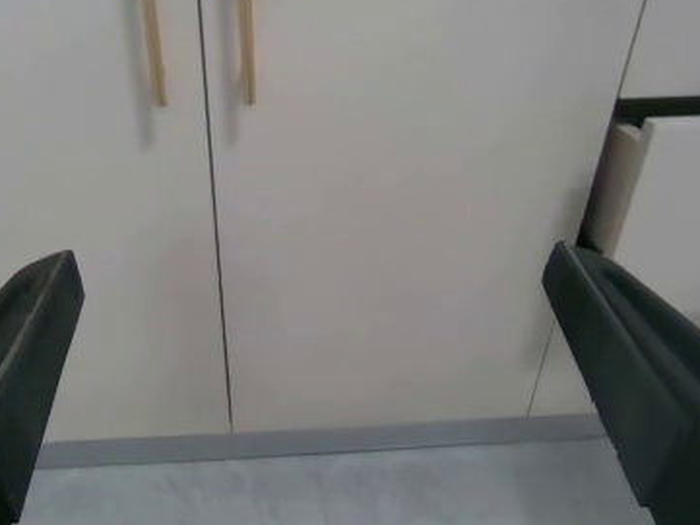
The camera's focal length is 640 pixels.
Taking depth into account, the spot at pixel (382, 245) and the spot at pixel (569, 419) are 49.2 centimetres apart.
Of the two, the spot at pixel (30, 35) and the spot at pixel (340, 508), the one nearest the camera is the spot at pixel (30, 35).
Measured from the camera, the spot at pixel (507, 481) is 97.6 centimetres away.
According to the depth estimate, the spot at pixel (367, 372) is 83.4 centimetres from the camera.
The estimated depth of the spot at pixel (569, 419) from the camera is 101.3 centimetres.
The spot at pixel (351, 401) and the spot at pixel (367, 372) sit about 5.6 centimetres from each other.
